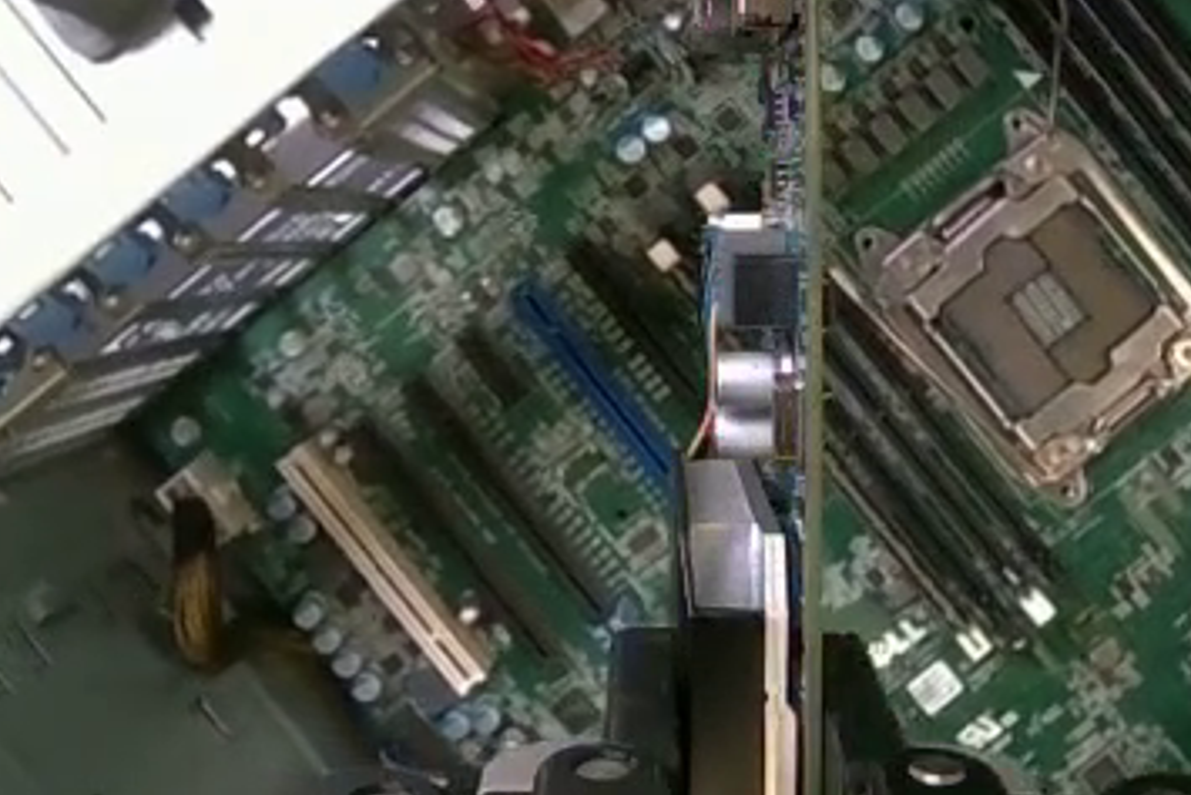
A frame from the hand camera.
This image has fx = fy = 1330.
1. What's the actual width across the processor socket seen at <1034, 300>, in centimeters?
Probably around 7.5 cm.
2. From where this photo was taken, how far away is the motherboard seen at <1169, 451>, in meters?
It's roughly 0.387 m from the lens.
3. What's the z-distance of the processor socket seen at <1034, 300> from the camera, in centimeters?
Roughly 38.6 cm from the viewpoint.
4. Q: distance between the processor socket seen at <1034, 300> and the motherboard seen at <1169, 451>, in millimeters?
60 mm or so.
